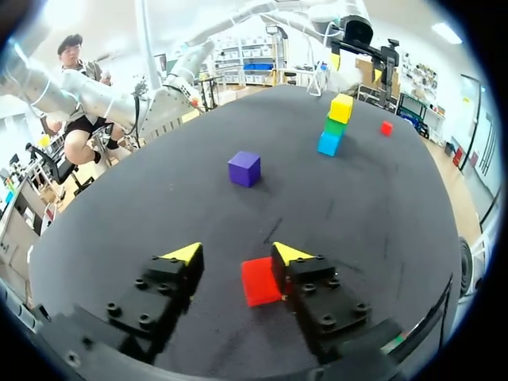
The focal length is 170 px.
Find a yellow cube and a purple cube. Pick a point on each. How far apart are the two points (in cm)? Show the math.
Yellow cube: pixel (341, 106), depth ≈ 19.7 cm
Purple cube: pixel (244, 166), depth ≈ 18.9 cm
Gap across the image ≈ 17.3 cm
Depth gap = 19.7 - 18.9 = 0.8 cm
Straight-line distance = sqrt(gap across the image^2 + depth gap^2) = sqrt(17.3^2 + 0.8^2) = 17.3 cm
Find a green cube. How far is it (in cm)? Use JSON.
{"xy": [334, 127], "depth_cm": 23.0}
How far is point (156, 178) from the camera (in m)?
0.24
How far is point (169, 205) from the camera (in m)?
0.19
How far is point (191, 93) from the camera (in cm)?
60.7
